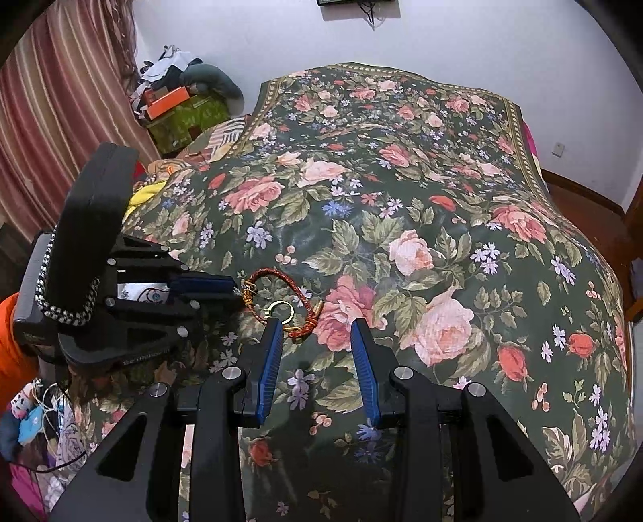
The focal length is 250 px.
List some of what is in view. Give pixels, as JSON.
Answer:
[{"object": "gold ring", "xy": [281, 311]}]

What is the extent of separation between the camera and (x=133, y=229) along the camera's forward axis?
30.4 cm

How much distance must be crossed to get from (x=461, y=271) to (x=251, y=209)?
0.622ft

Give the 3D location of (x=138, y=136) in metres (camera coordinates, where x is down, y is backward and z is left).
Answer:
(-0.930, -1.276, 1.260)

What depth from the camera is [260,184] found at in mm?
255

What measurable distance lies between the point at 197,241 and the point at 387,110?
504mm

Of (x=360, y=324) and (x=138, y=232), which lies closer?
(x=360, y=324)

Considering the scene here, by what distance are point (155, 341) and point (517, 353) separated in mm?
196

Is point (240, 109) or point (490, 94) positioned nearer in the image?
point (490, 94)

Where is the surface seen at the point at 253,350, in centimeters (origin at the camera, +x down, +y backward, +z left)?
(3.3, -9.1, 2.3)

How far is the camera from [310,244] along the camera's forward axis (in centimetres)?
20.3

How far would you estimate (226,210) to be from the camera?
0.797 ft

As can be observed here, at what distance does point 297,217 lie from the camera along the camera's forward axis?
21.6cm

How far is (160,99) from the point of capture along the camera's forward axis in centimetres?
103.9

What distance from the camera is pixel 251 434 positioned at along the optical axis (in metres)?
0.13

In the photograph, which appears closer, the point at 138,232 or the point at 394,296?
the point at 394,296

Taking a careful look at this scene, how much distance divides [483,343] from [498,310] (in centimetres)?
2.3

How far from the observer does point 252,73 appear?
1.24 meters
